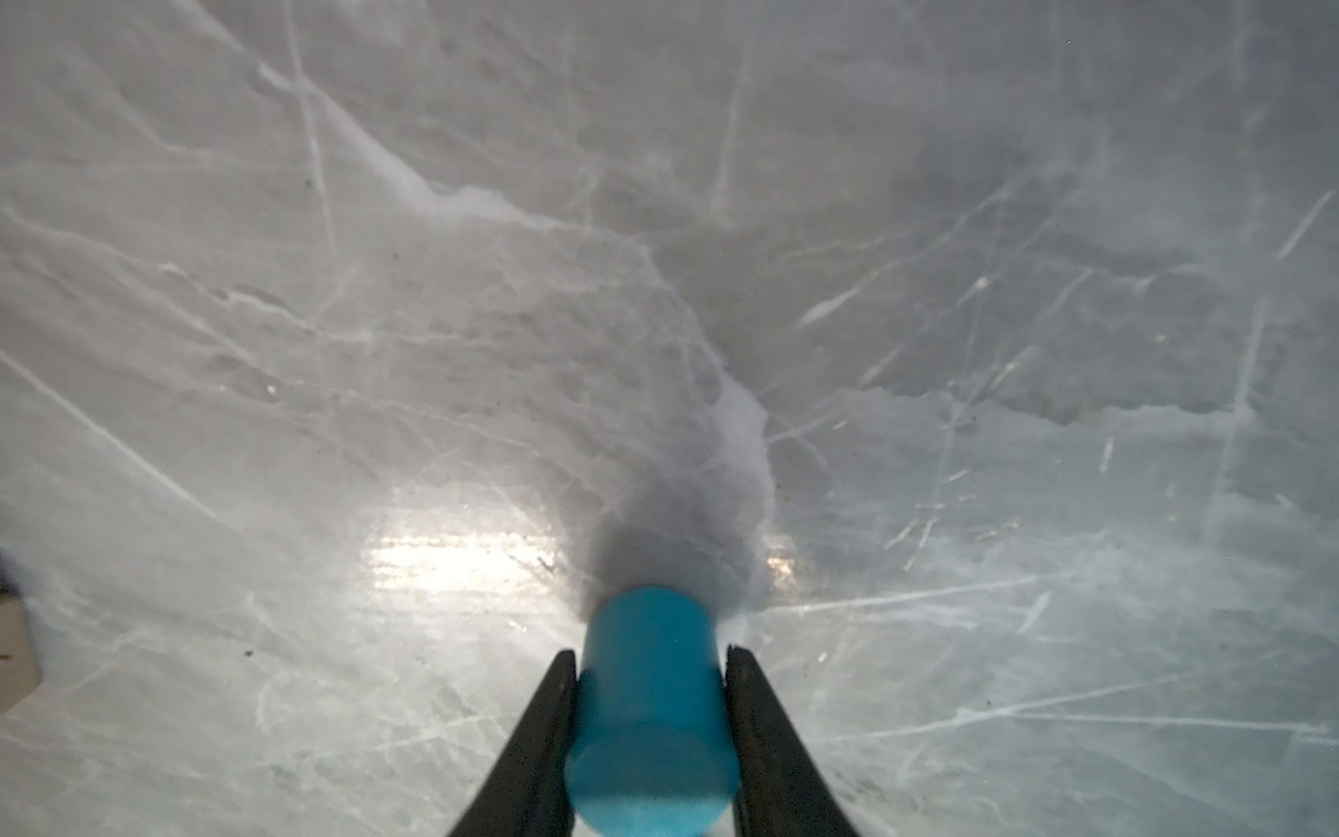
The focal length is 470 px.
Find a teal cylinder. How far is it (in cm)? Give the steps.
Location: (653, 765)
Edges: (577, 711), (725, 711)
Size in pixels = 725 − 577 = 148 px
Real size ≈ 2.5 cm
Distance = focal length × real size / size in pixels = 470 × 2.5 / 148 = 7.9 cm
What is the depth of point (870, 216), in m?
0.08
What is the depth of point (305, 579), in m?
0.10
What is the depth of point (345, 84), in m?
0.07
